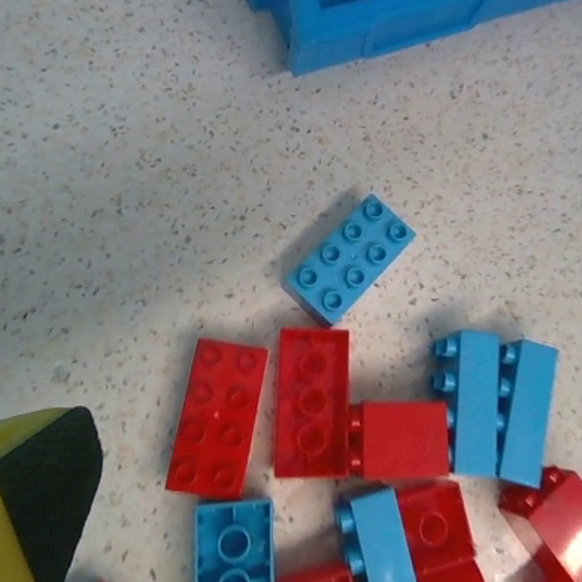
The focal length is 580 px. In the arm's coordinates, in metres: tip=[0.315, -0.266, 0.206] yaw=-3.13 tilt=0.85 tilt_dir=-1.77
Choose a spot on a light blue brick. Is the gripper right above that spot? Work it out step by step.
Light blue brick: at (464, 378)
Spot straight below the gripper: (282, 440)
Gap right in the image ≈ 0.080 m
Gap up in the image ≈ 0.027 m
Image right, in the arm's axes = (cos(yaw), sin(yaw)) = (cos(-3.13), sin(-3.13)) = (-1.000, -0.012)
Image up, in the arm's axes = (-sin(yaw), cos(yaw)) = (0.012, -1.000)
Move = gap right × image right + gap up × image up = 0.080 × (-1.000, -0.012) + 0.027 × (0.012, -1.000) = (-0.080, -0.028) m
New position = tip + move = (0.315, -0.266) + (-0.080, -0.028) = (0.235, -0.294) m
Distance to move = √((-0.080)² + (-0.028)²) = 0.085 m
Lined up (within 0.02 m)? 0.085 ≥ 0.02, so no
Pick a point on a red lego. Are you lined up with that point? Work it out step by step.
Red lego: at (220, 411)
Spot straight below the gripper: (282, 440)
Gap right in the image ≈ -0.027 m
Gap up in the image ≈ 0.011 m
Image right, in the arm's axes = (cos(yaw), sin(yaw)) = (cos(-3.13), sin(-3.13)) = (-1.000, -0.012)
Image up, in the arm's axes = (-sin(yaw), cos(yaw)) = (0.012, -1.000)
Move = gap right × image right + gap up × image up = -0.027 × (-1.000, -0.012) + 0.011 × (0.012, -1.000) = (0.027, -0.011) m
New position = tip + move = (0.315, -0.266) + (0.027, -0.011) = (0.342, -0.277) m
Distance to move = √(0.027² + (-0.011)²) = 0.029 m
Lined up (within 0.02 m)? 0.029 ≥ 0.02, so no
